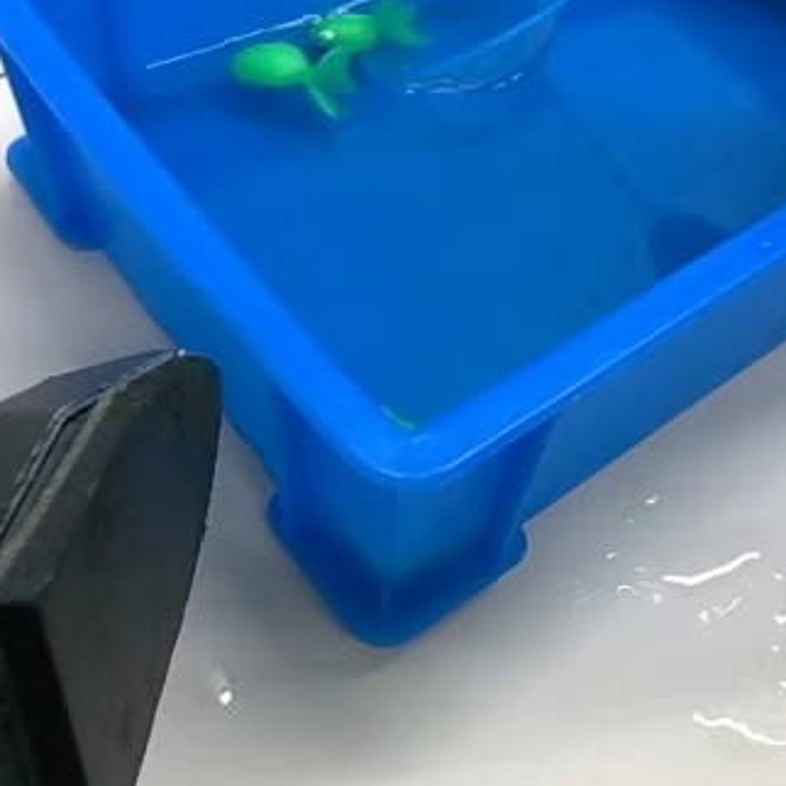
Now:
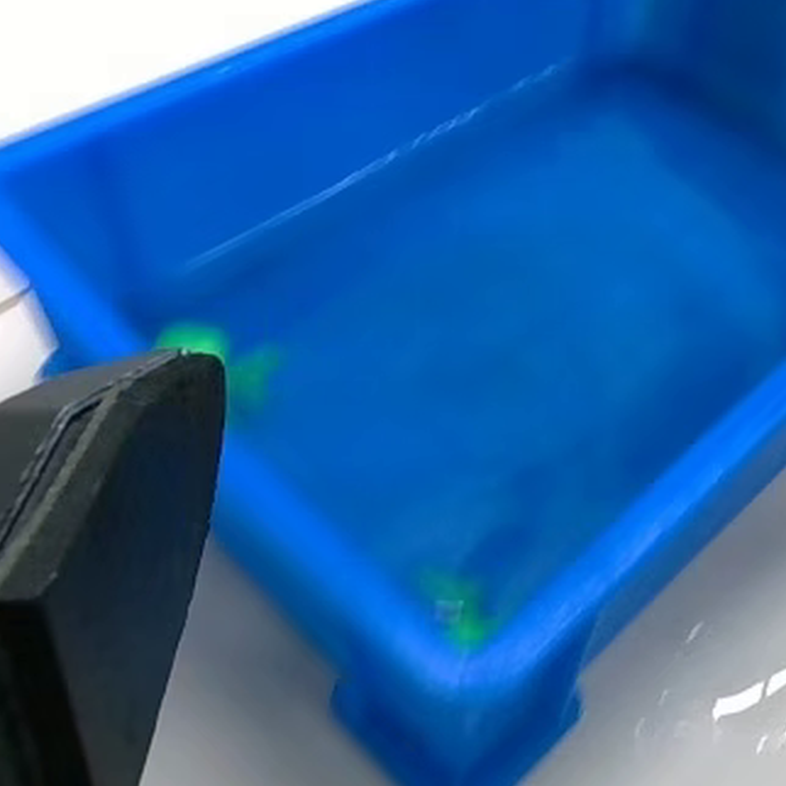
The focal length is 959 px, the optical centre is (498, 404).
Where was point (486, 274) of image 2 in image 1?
[491, 117]
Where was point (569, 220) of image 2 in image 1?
[586, 75]
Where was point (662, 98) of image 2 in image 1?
out of view
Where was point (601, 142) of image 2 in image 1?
out of view
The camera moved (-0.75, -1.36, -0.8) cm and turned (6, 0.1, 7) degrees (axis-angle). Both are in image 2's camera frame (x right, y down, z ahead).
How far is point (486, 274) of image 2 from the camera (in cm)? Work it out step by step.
Match in image 1: (491, 117)
Lens distortion: small
Without the rotation = (491, 117) rotated by (-6, -0.1, -7) degrees = (462, 226)
Disparity in y = 226 - 274 = -48 px
Pixels from centre = 226 - 404 = -178 px
Depth = (focal length * move down - pixels from centre * move ahead) / disparity = (959 * (-1.36) - (-178) * (-0.8)) / (-48) = (-1304.24 - 142.4) / (-48) = -1446.64 / (-48) = 30.1 cm
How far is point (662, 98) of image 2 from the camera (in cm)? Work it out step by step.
Match in image 1: out of view, so can't triangulate
Estimated depth ~ 36.6 cm
